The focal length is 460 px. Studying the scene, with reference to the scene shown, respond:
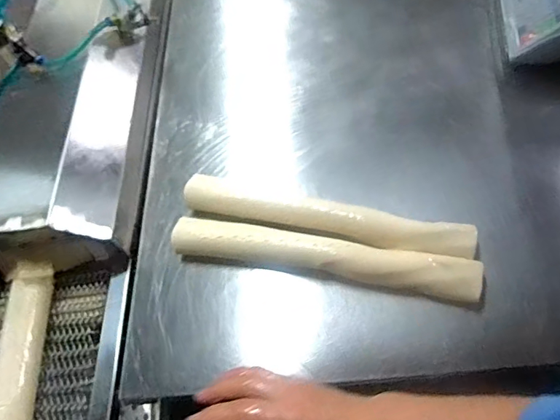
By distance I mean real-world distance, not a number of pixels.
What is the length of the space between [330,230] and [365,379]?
18.8 cm

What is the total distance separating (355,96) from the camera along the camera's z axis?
28.21 inches

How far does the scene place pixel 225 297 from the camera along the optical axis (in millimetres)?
587

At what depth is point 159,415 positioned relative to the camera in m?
0.624

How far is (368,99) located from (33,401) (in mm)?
597

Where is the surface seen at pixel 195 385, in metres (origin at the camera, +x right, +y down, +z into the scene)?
(-0.095, 0.202, 0.537)

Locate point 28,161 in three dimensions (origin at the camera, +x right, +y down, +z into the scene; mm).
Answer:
(-321, -63, 635)

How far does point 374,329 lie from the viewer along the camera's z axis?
1.775 ft

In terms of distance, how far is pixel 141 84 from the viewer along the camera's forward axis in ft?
2.386

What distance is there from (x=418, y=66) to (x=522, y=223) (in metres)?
0.314

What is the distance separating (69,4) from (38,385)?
1.868ft

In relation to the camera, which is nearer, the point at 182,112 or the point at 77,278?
the point at 77,278

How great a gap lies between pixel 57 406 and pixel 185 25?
647 mm

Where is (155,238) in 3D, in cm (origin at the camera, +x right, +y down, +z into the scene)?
(-16.5, 3.9, 64.1)

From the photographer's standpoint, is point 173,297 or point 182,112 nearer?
point 173,297

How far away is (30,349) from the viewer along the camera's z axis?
576 mm

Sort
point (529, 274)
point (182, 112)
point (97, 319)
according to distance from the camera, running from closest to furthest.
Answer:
point (529, 274) < point (97, 319) < point (182, 112)

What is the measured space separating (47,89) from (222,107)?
239 millimetres

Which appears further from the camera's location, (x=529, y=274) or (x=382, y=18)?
(x=382, y=18)

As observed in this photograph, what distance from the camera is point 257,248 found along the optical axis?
573 mm

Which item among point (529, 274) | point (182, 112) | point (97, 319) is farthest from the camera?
point (182, 112)

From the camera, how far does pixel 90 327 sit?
60.3cm

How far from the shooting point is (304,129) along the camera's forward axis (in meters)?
0.708
